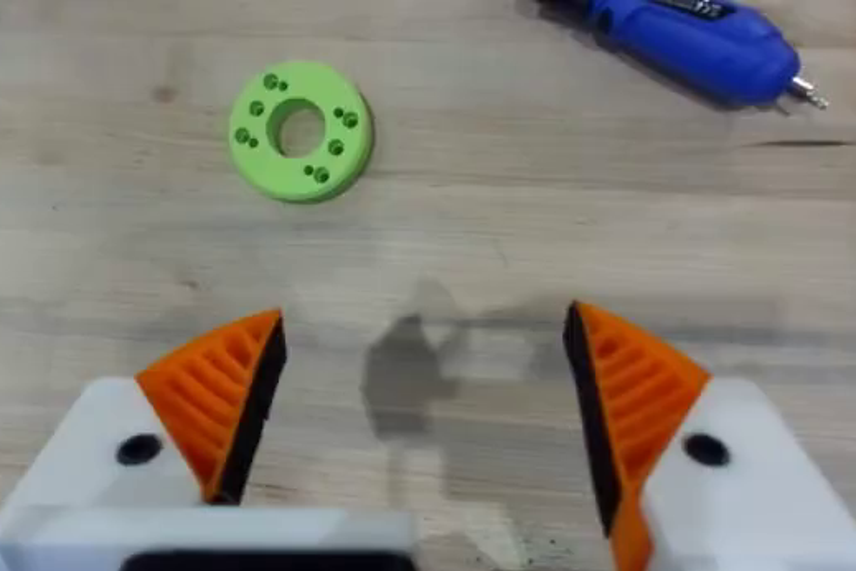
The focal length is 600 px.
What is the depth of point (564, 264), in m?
0.374
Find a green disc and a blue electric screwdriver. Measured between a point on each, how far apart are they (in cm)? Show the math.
Green disc: at (301, 84), depth: about 37.8 cm
Blue electric screwdriver: at (711, 42), depth: about 33.4 cm
Offset across the image: about 23.6 cm
Depth offset = 37.8 - 33.4 = 4.4 cm
Distance = sqrt(offset across the image^2 + depth offset^2) = sqrt(23.6^2 + 4.4^2) = 24.0 cm
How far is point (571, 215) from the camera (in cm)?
37.5
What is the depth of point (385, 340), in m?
0.385
